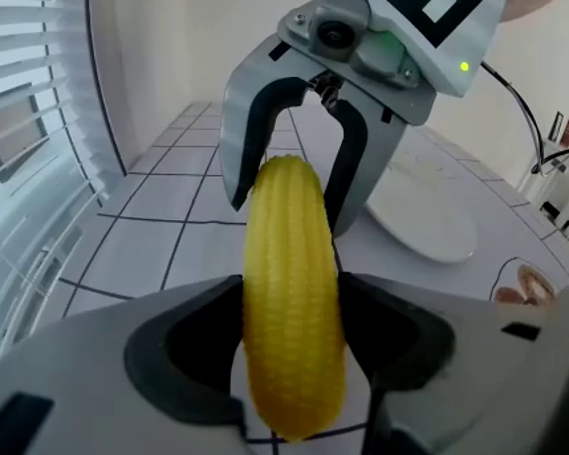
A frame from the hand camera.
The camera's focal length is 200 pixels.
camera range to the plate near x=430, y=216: 0.180 meters
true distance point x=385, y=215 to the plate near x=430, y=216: 0.059 meters
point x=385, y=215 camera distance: 0.171 meters
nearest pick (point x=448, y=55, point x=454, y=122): point x=448, y=55
